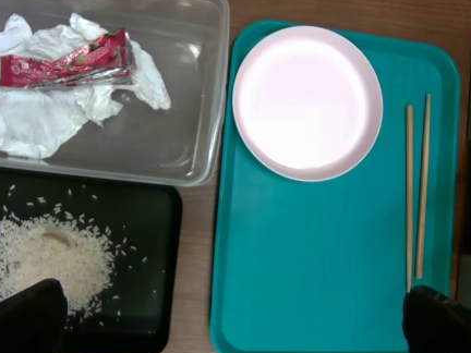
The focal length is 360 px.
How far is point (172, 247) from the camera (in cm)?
41.1
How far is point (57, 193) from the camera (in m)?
0.39
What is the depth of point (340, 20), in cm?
45.7
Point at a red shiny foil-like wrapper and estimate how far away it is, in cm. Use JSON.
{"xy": [100, 63], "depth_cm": 36.2}
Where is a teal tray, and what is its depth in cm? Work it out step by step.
Position in the image: (309, 292)
Opposite edges: (219, 194), (453, 207)
Size in the image = sqrt((453 - 219)**2 + (207 - 194)**2) = 234 px
Real size ~ 30.5 cm
Distance = focal length * real size / size in the image = 360 * 30.5 / 234 = 46.9 cm
